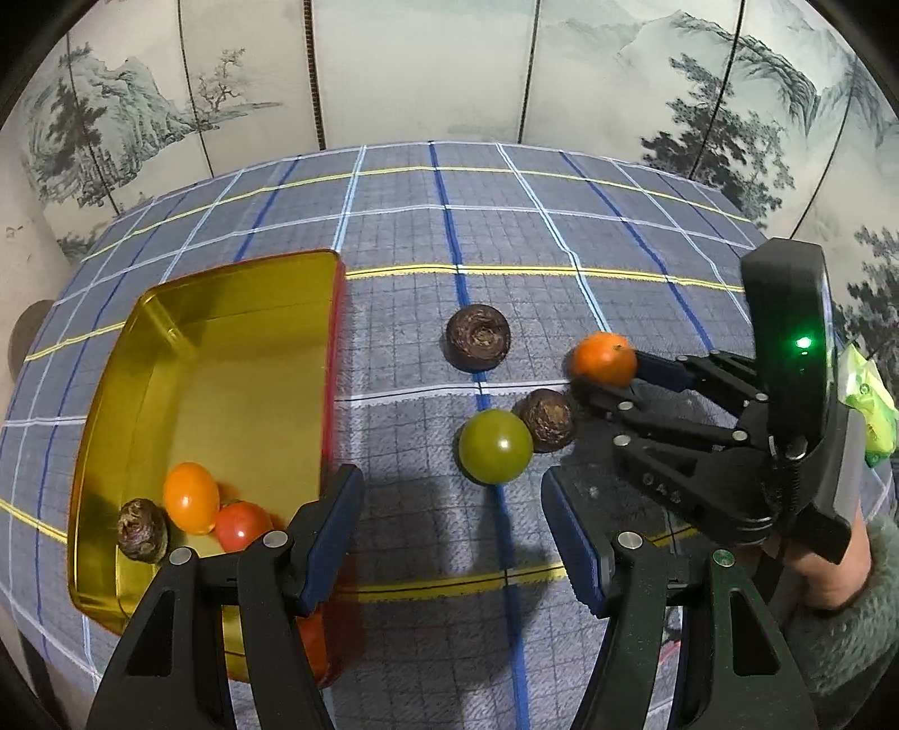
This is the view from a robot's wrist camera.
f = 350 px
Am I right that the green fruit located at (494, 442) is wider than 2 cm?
yes
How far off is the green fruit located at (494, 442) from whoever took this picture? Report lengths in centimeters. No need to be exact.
15 cm
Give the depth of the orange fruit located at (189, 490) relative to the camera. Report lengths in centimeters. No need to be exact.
13 cm
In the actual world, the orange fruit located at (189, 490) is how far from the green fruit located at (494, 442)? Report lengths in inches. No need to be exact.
6 in
